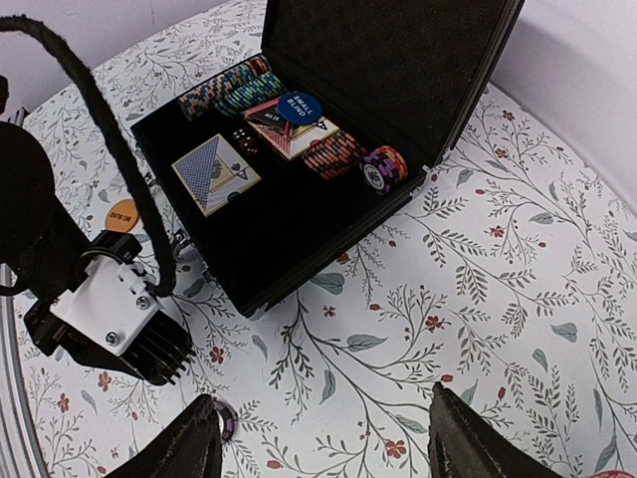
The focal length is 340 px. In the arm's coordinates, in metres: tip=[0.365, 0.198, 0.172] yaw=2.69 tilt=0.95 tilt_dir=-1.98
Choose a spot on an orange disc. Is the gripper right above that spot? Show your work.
Orange disc: at (122, 218)
Spot straight below the gripper: (338, 410)
Gap right in the picture ≈ -0.234 m
Gap up in the picture ≈ 0.188 m
Picture right, in the arm's axes = (cos(yaw), sin(yaw)) = (cos(2.69), sin(2.69)) = (-0.900, 0.436)
Picture up, in the arm's axes = (-sin(yaw), cos(yaw)) = (-0.436, -0.900)
Move = gap right · picture right + gap up · picture up = -0.234 · (-0.900, 0.436) + 0.188 · (-0.436, -0.900) = (0.129, -0.271) m
Goal = tip + move = (0.365, 0.198) + (0.129, -0.271) = (0.494, -0.073) m
Distance to move = √(0.129² + (-0.271)²) = 0.300 m
Lined up (within 0.02 m)? 0.300 ≥ 0.02, so no
